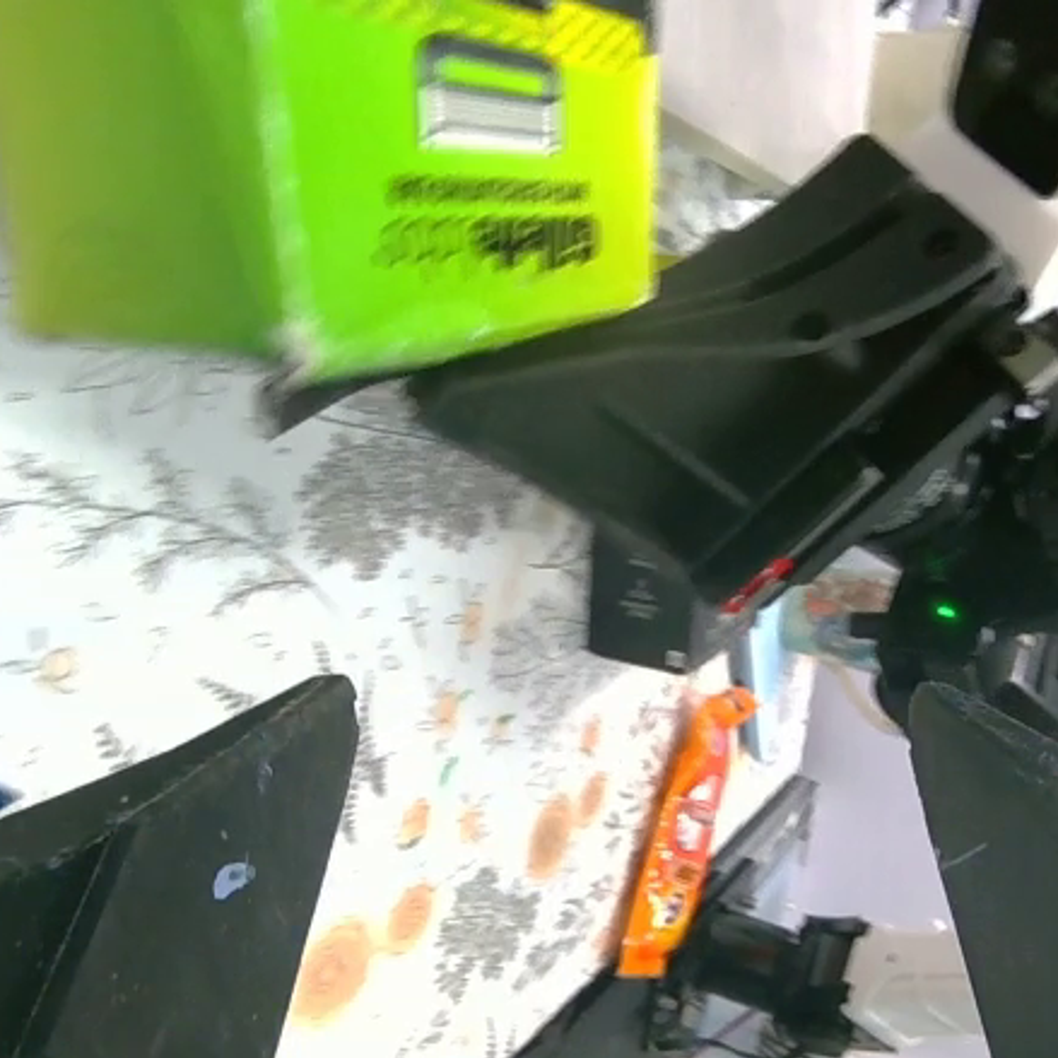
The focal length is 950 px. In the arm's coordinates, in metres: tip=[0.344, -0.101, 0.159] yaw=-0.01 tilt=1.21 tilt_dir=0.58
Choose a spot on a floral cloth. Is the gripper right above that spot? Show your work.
Floral cloth: at (119, 567)
Going straight down, the gripper lands at: (42, 580)
Offset right in the image ~ 0.018 m
Offset up in the image ~ -0.002 m
Image right, in the arm's axes = (cos(yaw), sin(yaw)) = (cos(-0.01), sin(-0.01)) = (1.000, -0.010)
Image up, in the arm's axes = (-sin(yaw), cos(yaw)) = (0.010, 1.000)
Move = offset right * image right + offset up * image up = 0.018 * (1.000, -0.010) + (-0.002) * (0.010, 1.000) = (0.018, -0.002) m
New position = tip + move = (0.344, -0.101) + (0.018, -0.002) = (0.362, -0.103) m
Length of the move = sqrt(0.018**2 + (-0.002)**2) = 0.018 m
Lined up (within 0.02 m)? 0.018 < 0.02, so yes
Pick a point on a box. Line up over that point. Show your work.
Box: at (333, 186)
Going straight down, the gripper lands at: (42, 580)
Offset right in the image ~ -0.028 m, ignoring height (the point only appears right of the landing spot because of the viewpoint)
Offset up in the image ~ 0.075 m
Image right, in the arm's axes = (cos(yaw), sin(yaw)) = (cos(-0.01), sin(-0.01)) = (1.000, -0.010)
Image up, in the arm's axes = (-sin(yaw), cos(yaw)) = (0.010, 1.000)
Move = offset right * image right + offset up * image up = -0.028 * (1.000, -0.010) + 0.075 * (0.010, 1.000) = (-0.027, 0.075) m
New position = tip + move = (0.344, -0.101) + (-0.027, 0.075) = (0.317, -0.026) m
Length of the move = sqrt((-0.027)**2 + 0.075**2) = 0.080 m
Already lined up (within 0.02 m)? 0.080 >= 0.02, so no
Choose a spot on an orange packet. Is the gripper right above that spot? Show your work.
Orange packet: at (676, 861)
Going straight down, the gripper lands at: (42, 580)
Offset right in the image ~ 0.326 m
Offset up in the image ~ -0.272 m
Image right, in the arm's axes = (cos(yaw), sin(yaw)) = (cos(-0.01), sin(-0.01)) = (1.000, -0.010)
Image up, in the arm's axes = (-sin(yaw), cos(yaw)) = (0.010, 1.000)
Move = offset right * image right + offset up * image up = 0.326 * (1.000, -0.010) + (-0.272) * (0.010, 1.000) = (0.323, -0.275) m
New position = tip + move = (0.344, -0.101) + (0.323, -0.275) = (0.667, -0.376) m
Length of the move = sqrt(0.323**2 + (-0.275)**2) = 0.424 m
Lined up (within 0.02 m)? 0.424 >= 0.02, so no
